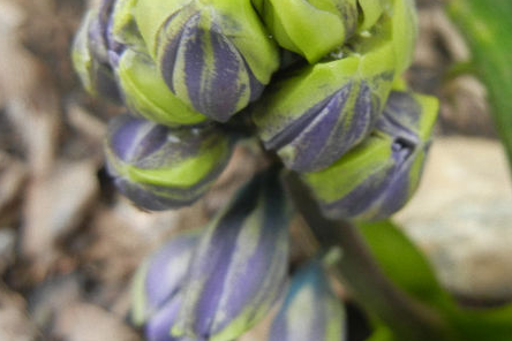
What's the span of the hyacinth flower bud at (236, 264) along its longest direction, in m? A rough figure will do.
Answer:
0.03 metres.
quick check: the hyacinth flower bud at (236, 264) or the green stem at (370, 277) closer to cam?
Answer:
The hyacinth flower bud.
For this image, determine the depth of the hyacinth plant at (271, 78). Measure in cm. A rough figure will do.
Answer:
15 centimetres.
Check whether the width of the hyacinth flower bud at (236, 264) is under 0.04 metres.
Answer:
Yes.
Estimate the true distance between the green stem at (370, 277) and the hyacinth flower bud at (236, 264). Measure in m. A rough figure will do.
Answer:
0.03 metres.
